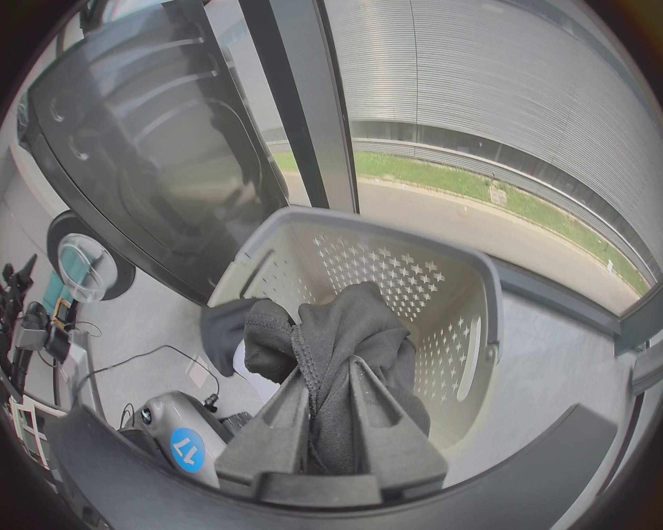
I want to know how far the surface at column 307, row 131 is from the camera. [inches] 12.6 inches.
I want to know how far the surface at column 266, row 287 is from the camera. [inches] 13.7 inches.
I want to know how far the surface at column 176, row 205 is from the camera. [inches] 10.0 inches.
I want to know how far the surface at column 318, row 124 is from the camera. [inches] 13.2 inches.
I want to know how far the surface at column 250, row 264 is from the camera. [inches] 12.0 inches.
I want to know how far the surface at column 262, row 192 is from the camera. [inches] 17.5 inches.
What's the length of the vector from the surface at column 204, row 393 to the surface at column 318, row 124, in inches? 36.2 inches.
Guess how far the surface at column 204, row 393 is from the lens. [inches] 19.3 inches.
